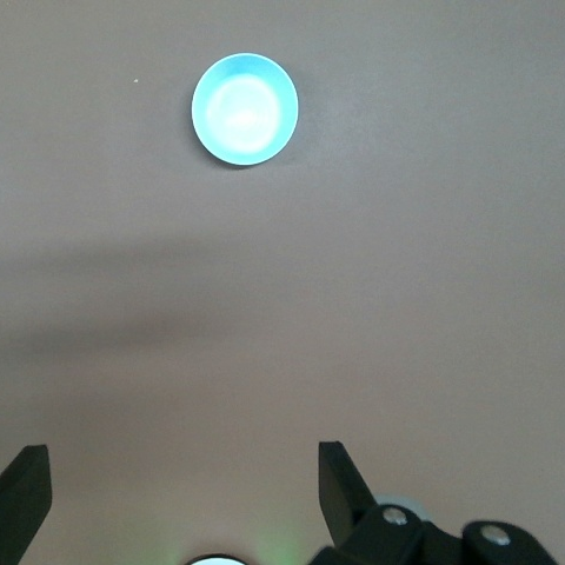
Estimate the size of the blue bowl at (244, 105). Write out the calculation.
Actual size ≈ 12.7 cm
Edge pixels: (244, 53), (244, 165)
Size in the image = 165 - 53 = 112 px
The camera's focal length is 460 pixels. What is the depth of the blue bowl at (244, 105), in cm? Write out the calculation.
Distance from the camera = focal length × actual size / size in the image = 460 × 12.7 / 112 = 52.2 cm
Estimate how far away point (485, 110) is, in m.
0.55
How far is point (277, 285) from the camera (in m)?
0.60
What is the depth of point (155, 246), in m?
0.59
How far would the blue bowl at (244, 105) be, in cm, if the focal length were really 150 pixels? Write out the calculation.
Distance from the camera = focal length × actual size / size in the image = 150 × 12.7 / 112 = 17.0 cm
